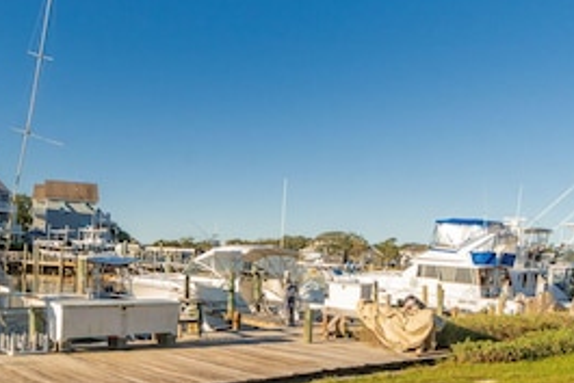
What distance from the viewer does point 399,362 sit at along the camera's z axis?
49.3ft

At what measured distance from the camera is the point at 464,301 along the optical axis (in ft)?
92.2

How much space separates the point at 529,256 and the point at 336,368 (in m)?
22.2

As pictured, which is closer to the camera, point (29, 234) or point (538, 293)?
point (538, 293)

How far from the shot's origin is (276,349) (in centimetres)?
1534

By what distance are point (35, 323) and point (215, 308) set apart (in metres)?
14.7

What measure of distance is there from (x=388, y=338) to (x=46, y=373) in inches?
344

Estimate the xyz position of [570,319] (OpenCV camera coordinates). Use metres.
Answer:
(9.03, 4.30, 22.65)

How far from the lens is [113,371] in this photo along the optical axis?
11.4 meters

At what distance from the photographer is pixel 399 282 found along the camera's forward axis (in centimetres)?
2996

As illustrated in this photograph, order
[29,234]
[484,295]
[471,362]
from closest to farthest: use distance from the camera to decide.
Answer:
[471,362], [484,295], [29,234]

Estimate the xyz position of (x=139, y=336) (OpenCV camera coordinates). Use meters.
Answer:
(-3.47, 3.42, 14.39)

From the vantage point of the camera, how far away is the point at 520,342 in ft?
55.8

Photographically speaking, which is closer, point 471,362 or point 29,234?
point 471,362

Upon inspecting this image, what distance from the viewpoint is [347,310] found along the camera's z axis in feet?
84.1

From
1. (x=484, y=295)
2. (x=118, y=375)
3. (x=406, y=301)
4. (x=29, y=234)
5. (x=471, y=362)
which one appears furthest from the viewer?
(x=29, y=234)

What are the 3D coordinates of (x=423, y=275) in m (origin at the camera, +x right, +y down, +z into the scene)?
(5.80, 3.88, 29.72)

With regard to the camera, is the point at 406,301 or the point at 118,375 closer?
the point at 118,375

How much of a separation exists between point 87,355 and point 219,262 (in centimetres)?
2595

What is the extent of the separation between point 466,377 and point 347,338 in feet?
15.9

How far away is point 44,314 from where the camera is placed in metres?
13.9

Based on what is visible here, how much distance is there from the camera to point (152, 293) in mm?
29344

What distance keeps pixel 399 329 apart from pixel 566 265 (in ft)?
90.8
